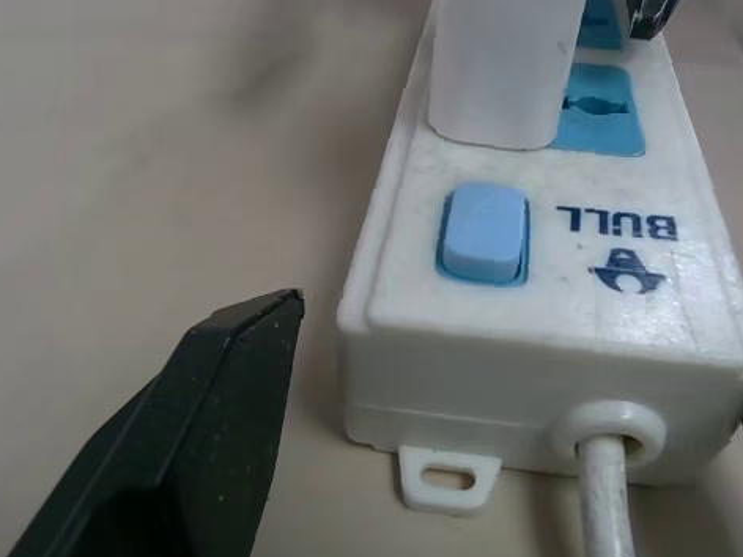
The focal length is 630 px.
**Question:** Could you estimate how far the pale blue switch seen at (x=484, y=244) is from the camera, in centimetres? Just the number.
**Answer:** 8.5

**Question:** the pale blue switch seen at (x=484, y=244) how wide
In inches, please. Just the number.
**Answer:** 0.4

